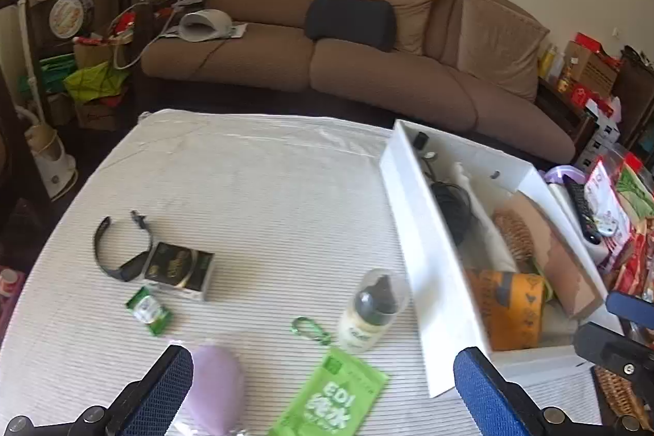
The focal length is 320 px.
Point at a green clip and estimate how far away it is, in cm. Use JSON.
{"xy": [310, 329], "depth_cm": 33.9}
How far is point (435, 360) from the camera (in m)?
0.303
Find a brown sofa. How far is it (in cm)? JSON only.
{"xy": [357, 61], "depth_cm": 96.4}
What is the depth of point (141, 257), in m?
0.323
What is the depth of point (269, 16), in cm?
116.7
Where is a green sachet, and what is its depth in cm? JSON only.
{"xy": [328, 406], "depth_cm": 28.7}
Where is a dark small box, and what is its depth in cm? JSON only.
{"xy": [181, 270], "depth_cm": 32.0}
